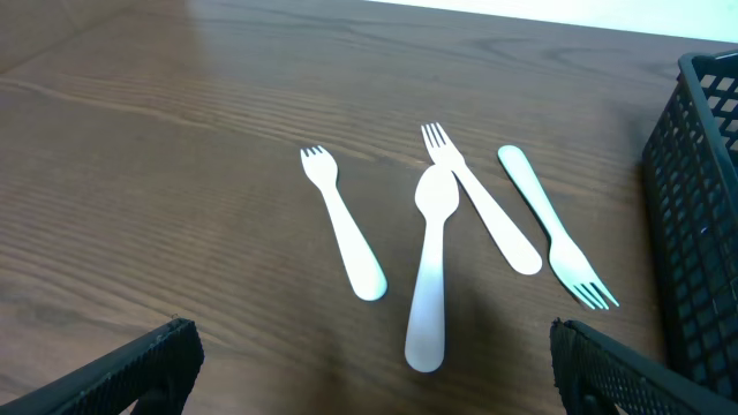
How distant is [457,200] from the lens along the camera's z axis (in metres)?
0.287

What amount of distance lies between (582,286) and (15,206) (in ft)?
1.380

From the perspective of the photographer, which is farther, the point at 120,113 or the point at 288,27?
the point at 288,27

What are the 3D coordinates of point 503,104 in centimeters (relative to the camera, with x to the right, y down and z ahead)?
(13.5, -10.6, 38.1)

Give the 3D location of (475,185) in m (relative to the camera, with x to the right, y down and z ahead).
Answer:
(0.083, -0.018, 0.299)

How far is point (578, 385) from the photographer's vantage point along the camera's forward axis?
0.267ft

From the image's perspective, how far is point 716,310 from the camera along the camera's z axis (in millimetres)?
185

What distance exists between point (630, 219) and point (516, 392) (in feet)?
0.558

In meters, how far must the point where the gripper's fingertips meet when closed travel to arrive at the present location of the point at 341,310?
0.142

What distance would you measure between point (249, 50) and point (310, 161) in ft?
0.758

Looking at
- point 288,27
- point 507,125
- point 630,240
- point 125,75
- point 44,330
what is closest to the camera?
point 44,330

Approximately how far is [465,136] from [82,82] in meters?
0.419

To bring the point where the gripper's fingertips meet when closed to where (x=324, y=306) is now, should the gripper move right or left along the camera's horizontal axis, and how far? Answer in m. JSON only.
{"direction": "left", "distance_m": 0.028}

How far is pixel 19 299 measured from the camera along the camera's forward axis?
0.780 feet

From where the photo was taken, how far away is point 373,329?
22.5cm

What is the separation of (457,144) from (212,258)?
0.224m

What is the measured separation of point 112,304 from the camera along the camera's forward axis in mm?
235

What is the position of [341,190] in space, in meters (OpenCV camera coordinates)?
(-0.023, -0.014, 0.301)

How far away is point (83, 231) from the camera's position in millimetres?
274

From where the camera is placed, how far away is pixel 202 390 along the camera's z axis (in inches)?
7.96

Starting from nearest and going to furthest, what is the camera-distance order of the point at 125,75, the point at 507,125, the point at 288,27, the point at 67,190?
the point at 67,190 → the point at 507,125 → the point at 125,75 → the point at 288,27

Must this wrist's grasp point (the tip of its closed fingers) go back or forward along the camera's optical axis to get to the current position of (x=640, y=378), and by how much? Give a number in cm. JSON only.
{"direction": "back", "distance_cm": 3.0}

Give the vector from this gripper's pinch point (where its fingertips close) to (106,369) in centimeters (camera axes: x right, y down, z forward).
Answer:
(-4.7, -0.5, -2.8)

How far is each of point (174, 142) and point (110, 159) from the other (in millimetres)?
55

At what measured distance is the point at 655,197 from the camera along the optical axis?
278 millimetres

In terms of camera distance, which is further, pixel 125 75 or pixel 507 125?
pixel 125 75

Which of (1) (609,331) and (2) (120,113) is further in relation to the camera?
(2) (120,113)
